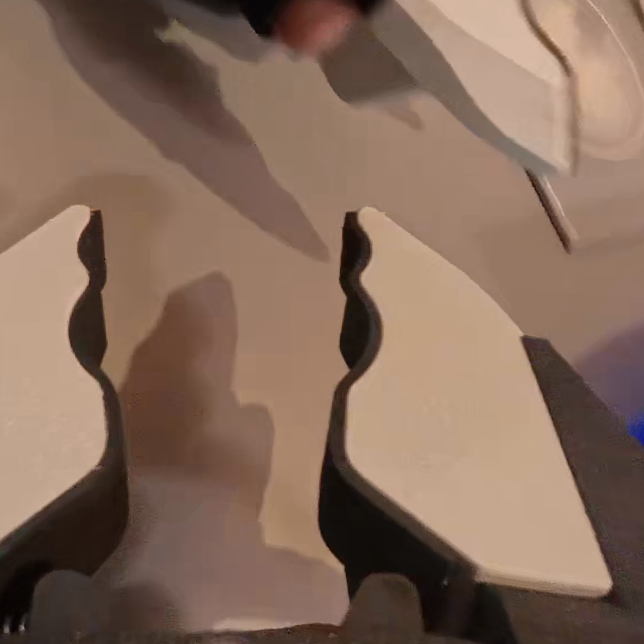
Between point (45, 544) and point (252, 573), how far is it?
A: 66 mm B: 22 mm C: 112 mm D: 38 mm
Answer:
C: 112 mm
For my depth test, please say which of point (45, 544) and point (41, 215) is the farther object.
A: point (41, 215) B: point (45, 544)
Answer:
A: point (41, 215)
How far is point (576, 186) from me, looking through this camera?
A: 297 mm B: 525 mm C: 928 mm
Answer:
A: 297 mm
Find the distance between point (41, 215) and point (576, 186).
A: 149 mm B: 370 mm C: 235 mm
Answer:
C: 235 mm
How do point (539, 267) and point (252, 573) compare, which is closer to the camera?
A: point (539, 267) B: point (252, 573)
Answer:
B: point (252, 573)
